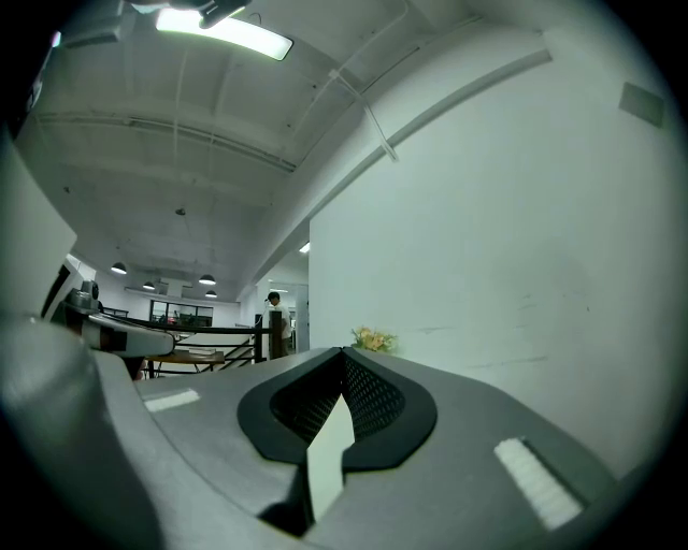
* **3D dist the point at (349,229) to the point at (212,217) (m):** 3.77
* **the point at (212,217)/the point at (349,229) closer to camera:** point at (349,229)
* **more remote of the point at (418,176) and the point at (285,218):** point at (285,218)
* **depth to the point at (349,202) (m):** 1.10
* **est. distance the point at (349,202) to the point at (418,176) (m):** 0.52
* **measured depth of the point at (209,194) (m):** 2.44
